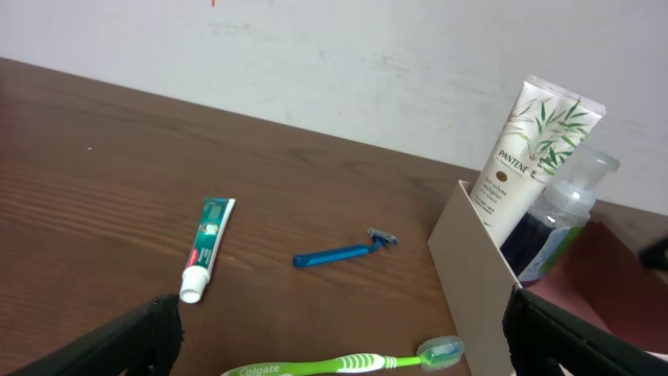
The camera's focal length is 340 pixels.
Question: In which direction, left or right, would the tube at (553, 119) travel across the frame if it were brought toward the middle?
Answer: left

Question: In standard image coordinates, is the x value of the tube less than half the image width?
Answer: no

